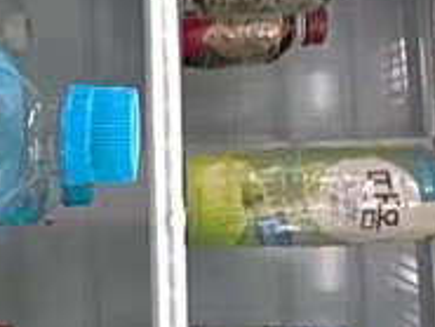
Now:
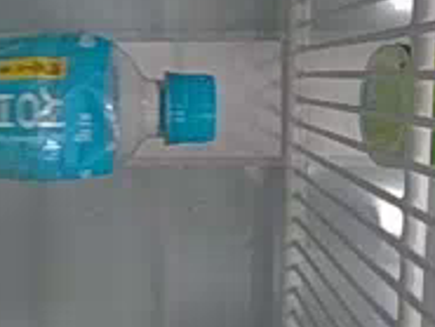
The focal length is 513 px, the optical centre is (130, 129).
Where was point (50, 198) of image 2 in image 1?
[26, 248]
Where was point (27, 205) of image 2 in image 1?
[11, 253]
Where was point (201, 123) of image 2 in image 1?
[79, 196]
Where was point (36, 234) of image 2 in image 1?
[16, 272]
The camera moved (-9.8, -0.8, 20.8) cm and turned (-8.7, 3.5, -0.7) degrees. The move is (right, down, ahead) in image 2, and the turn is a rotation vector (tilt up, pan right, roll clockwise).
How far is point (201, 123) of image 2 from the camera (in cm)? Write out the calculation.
Same point in image 1: (79, 196)
Lens distortion: small
With the camera's turn undone = (79, 196) rotated by (8.7, -3.5, 0.7) degrees = (47, 117)
Shift in x = 47 − 201 = -154 px
Pixels from centre = 47 − 130 = -83 px
Depth = (focal length × move right − pixels from centre × move ahead) / shift = (513 × (-9.8) − (-83) × 20.8) / (-154) = (-5027.4 − (-1726.4)) / (-154) = -3301 / (-154) = 21.4 cm
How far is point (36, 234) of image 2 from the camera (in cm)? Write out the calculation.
Same point in image 1: (16, 272)
Lens distortion: small
With the camera's turn undone = (16, 272) rotated by (8.7, -3.5, 0.7) degrees = (-15, 191)
Shift in x = -15 − 36 = -51 px
Pixels from centre = -15 − 130 = -145 px
Depth = (focal length × move right − pixels from centre × move ahead) / shift = (513 × (-9.8) − (-145) × 20.8) / (-51) = (-5027.4 − (-3016)) / (-51) = -2011.4 / (-51) = 39.4 cm
